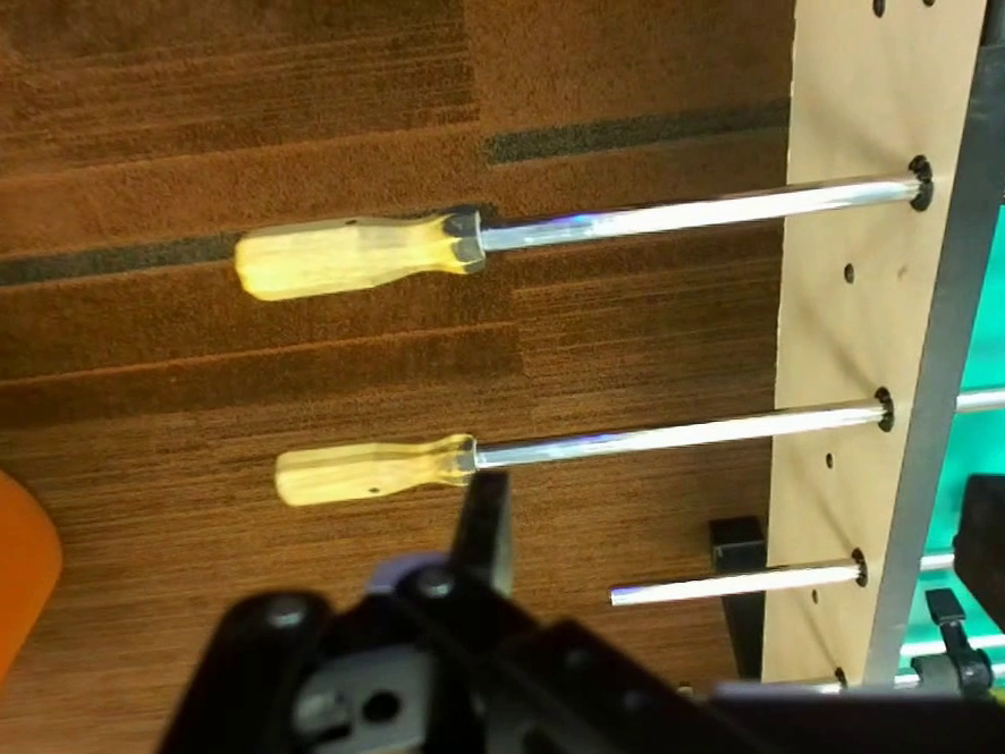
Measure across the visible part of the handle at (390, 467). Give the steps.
Actual span ≈ 12.0 cm
Edge pixels: (275, 481), (473, 458)
Apparent span = √((473 − 275)² + (481 − 458)²) = 199 px
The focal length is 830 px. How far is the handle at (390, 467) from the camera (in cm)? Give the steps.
Depth = focal length × actual span / apparent span = 830 × 12.0 / 199 = 50.1 cm
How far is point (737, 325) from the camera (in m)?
1.431
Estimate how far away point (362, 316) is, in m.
1.384
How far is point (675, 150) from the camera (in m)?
1.256
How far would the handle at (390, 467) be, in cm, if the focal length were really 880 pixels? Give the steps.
Depth = focal length × actual span / apparent span = 880 × 12.0 / 199 = 53.1 cm
